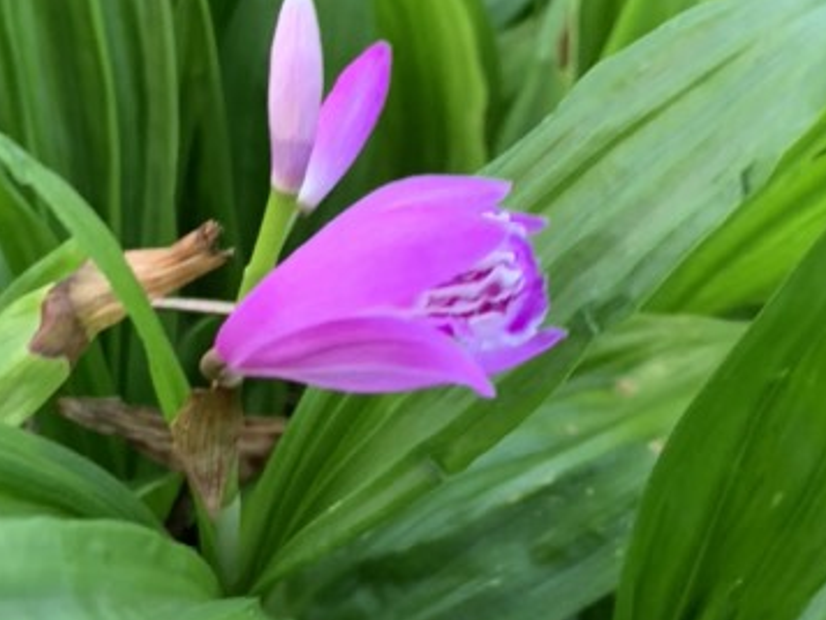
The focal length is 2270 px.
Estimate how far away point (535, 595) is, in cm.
31.4
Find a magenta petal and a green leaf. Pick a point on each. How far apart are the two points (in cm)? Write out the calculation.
Magenta petal: at (350, 352), depth ≈ 25.9 cm
Green leaf: at (697, 176), depth ≈ 27.6 cm
Gap in the image plane ≈ 4.8 cm
Depth gap = 27.6 - 25.9 = 1.7 cm
Straight-line distance = sqrt(gap in the image plane^2 + depth gap^2) = sqrt(4.8^2 + 1.7^2) = 5.1 cm
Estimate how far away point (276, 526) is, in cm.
30.1
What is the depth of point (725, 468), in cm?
29.2
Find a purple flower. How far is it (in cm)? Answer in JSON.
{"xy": [399, 294], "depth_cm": 25.4}
